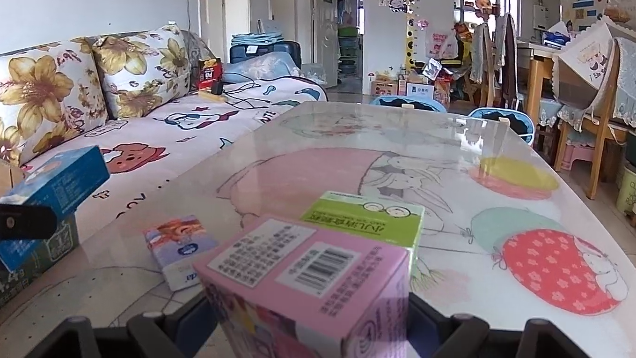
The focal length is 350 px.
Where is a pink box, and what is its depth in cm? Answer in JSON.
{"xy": [310, 304], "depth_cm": 9.4}
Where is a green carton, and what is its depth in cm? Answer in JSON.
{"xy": [393, 221], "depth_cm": 21.5}
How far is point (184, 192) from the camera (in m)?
0.377
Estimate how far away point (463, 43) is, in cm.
314.7
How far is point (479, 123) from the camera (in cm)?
72.0
